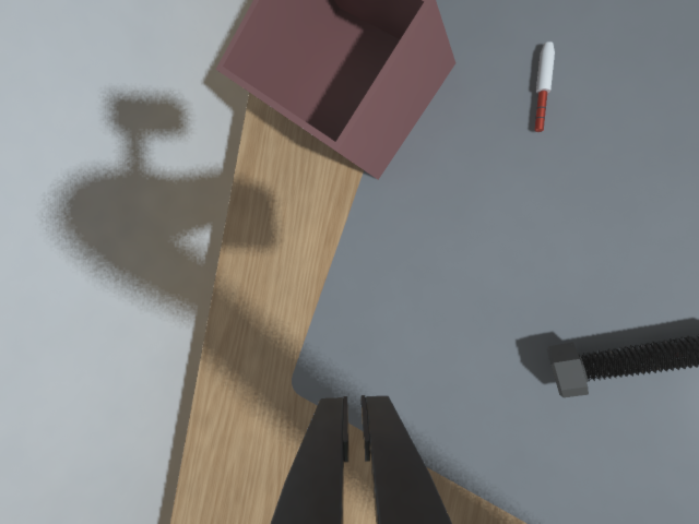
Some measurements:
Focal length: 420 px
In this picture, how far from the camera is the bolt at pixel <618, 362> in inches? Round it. 11 inches
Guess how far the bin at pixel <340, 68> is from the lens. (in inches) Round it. 15 inches
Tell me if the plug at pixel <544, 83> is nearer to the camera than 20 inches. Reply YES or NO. YES
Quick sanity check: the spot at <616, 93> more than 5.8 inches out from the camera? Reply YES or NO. YES
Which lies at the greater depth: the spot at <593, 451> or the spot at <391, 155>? The spot at <391, 155>
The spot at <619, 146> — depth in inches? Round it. 12 inches
